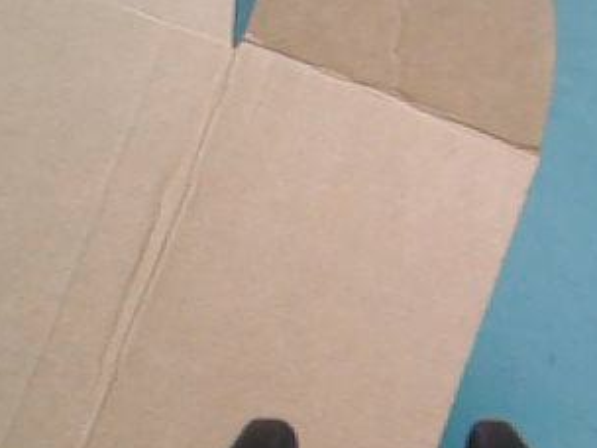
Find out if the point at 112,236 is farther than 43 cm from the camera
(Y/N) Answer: N
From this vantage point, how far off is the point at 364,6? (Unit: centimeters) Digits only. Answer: 30.3
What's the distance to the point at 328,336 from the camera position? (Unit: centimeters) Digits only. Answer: 29.3
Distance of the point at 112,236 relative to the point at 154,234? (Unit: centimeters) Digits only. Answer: 1.2
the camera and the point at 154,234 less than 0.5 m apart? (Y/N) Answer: Y
